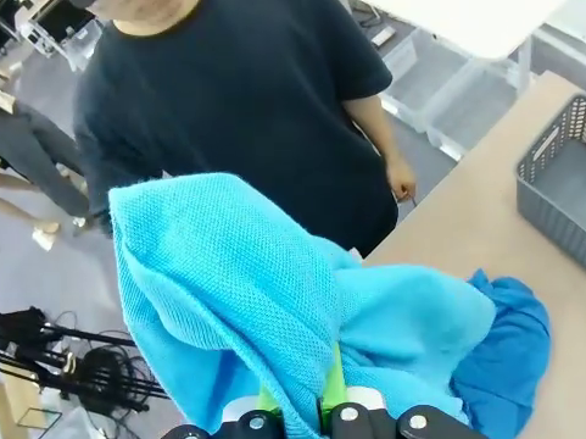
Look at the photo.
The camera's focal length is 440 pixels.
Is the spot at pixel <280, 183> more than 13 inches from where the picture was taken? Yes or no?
Yes

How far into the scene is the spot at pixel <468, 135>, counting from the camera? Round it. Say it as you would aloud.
Sixty-nine inches

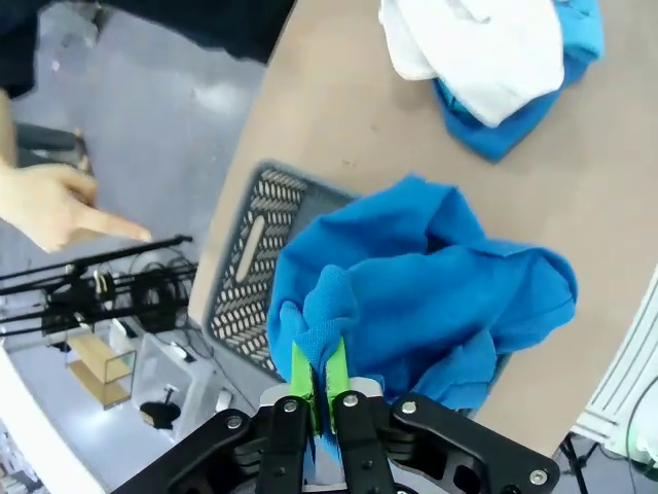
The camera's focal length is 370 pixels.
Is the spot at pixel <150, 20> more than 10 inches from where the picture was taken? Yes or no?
Yes

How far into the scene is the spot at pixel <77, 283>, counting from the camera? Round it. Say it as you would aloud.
Thirty-nine inches

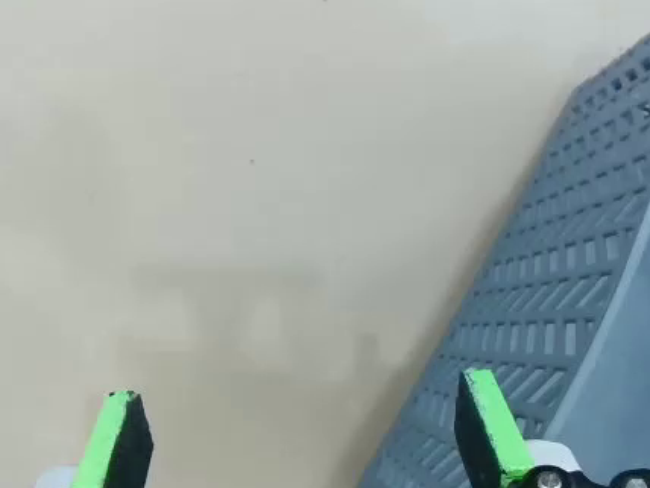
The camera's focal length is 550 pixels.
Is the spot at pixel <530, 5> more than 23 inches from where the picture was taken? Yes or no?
No

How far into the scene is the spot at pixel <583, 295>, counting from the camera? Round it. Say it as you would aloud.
Six inches

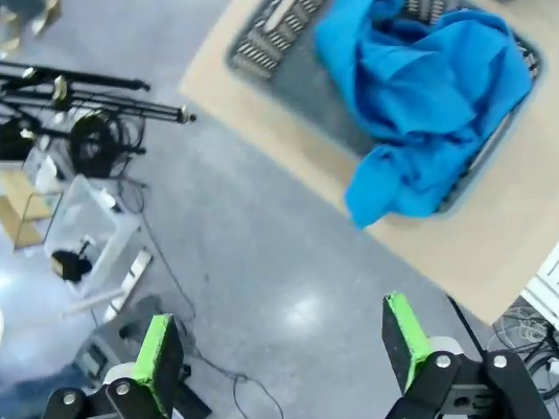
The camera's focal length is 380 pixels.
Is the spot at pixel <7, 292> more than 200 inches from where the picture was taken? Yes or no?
No

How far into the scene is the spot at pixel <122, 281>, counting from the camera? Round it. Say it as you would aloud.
Sixty-nine inches

